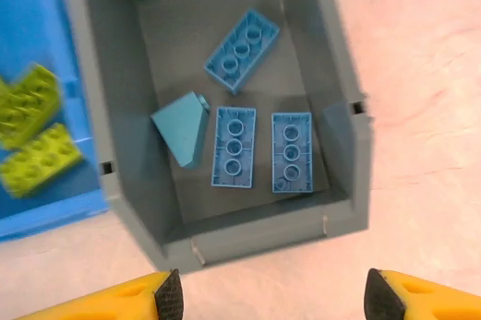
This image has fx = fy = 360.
Query: Moving the lime green lego at (53,152) away from the photo's centre by pulling: which side is the puller on, right or left?
Result: left
Query: Passing an item from the spot of the lime green lego at (53,152) to the spot of the blue lego at (291,126), which image direction does it move: left or right?
Result: right
